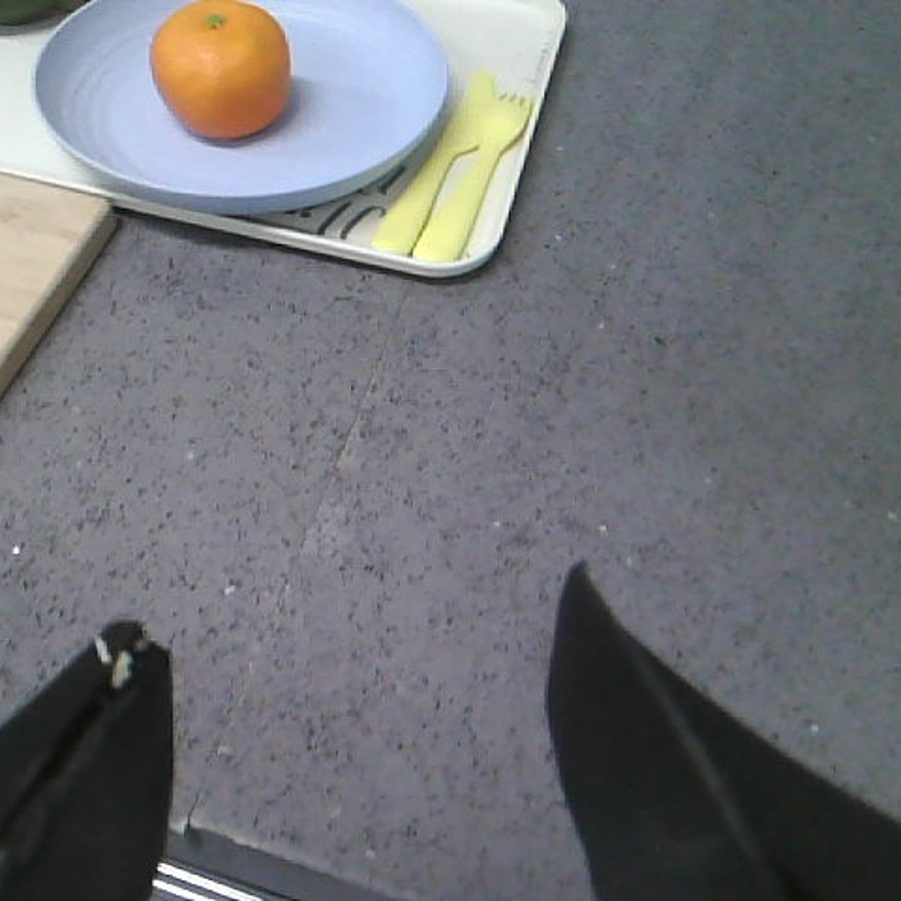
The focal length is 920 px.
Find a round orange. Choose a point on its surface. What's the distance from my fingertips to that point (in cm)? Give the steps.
Where the fingertips would meet: pixel (359, 682), depth ≈ 11.7 cm
Round orange: pixel (218, 55), depth ≈ 46.4 cm
Ahead = object depth − fingertip depth = 46.4 − 11.7 = 34.7 cm
Right of the fingertips ≈ -6.2 cm
Down from the fingertips ≈ -21.8 cm
Distance = √(ahead² + right² + down²) = √(34.7² + (-6.2)² + (-21.8)²) = 41.4 cm
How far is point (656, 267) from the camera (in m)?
0.465
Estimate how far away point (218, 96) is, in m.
0.469
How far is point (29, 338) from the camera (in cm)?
42.9
